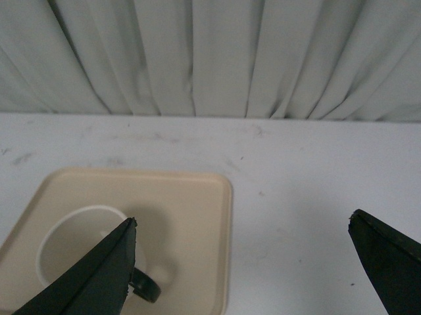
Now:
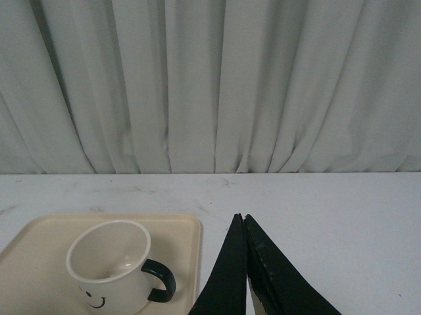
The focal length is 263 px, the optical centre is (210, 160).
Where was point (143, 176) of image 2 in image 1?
[164, 121]
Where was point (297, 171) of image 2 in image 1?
[345, 118]
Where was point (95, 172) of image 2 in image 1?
[109, 112]
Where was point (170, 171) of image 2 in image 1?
[194, 114]
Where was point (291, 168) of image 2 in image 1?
[339, 115]
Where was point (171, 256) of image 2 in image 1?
[199, 225]
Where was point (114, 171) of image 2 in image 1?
[131, 112]
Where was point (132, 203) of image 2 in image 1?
[154, 154]
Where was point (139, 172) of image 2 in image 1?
[159, 113]
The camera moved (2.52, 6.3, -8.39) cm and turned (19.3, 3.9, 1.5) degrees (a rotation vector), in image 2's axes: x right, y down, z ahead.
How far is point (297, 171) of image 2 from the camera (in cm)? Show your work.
Same point in image 1: (345, 118)
Lens distortion: small
Without the rotation = (345, 118) rotated by (-19.3, -3.9, -1.5) degrees = (323, 204)
Shift in y = 204 - 171 = 33 px
Pixels from centre = 204 - 160 = 44 px
Depth = (focal length * move down - pixels from centre * move ahead) / shift = (263 * 6.3 - 44 * (-8.39)) / 33 = (1656.9 - (-369.16)) / 33 = 2026.06 / 33 = 61.4 cm
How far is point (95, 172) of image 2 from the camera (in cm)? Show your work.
Same point in image 1: (109, 112)
Lens distortion: small
Without the rotation = (109, 112) rotated by (-19.3, -3.9, -1.5) degrees = (88, 204)
Shift in y = 204 - 172 = 32 px
Pixels from centre = 204 - 160 = 44 px
Depth = (focal length * move down - pixels from centre * move ahead) / shift = (263 * 6.3 - 44 * (-8.39)) / 32 = (1656.9 - (-369.16)) / 32 = 2026.06 / 32 = 63.3 cm
